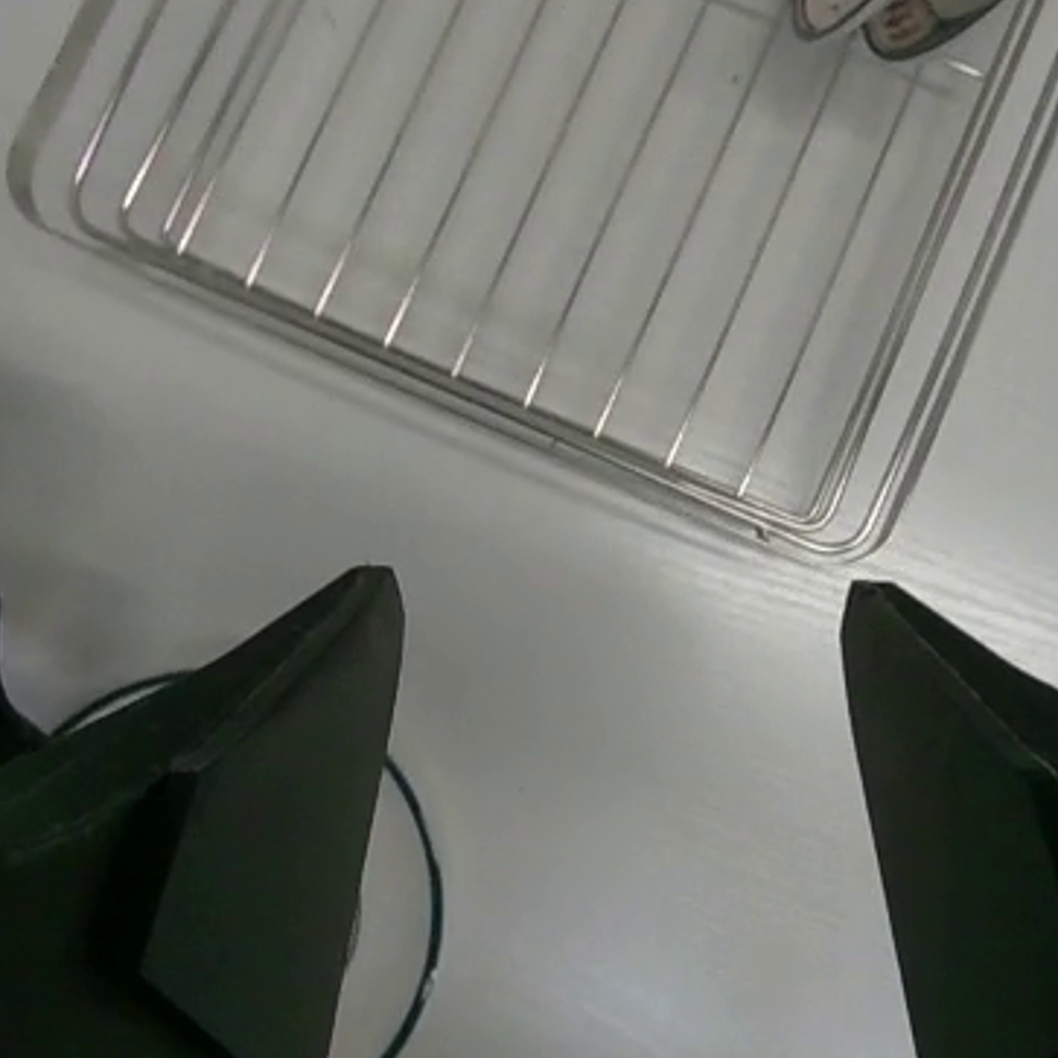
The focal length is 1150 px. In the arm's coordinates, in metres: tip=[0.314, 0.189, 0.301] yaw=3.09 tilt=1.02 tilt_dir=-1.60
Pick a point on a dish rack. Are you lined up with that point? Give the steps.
Dish rack: at (432, 77)
Spot straight below the gripper: (643, 620)
Error right in the image ≈ -0.086 m
Error up in the image ≈ 0.225 m
Image right, in the arm's axes = (cos(yaw), sin(yaw)) = (cos(3.09), sin(3.09)) = (-0.999, 0.052)
Image up, in the arm's axes = (-sin(yaw), cos(yaw)) = (-0.052, -0.999)
Move = error right * image right + error up * image up = -0.086 * (-0.999, 0.052) + 0.225 * (-0.052, -0.999) = (0.074, -0.229) m
New position = tip + move = (0.314, 0.189) + (0.074, -0.229) = (0.388, -0.040) m
Distance to move = sqrt(0.074^2 + (-0.229)^2) = 0.241 m
Lined up (within 0.02 m)? 0.241 >= 0.02, so no
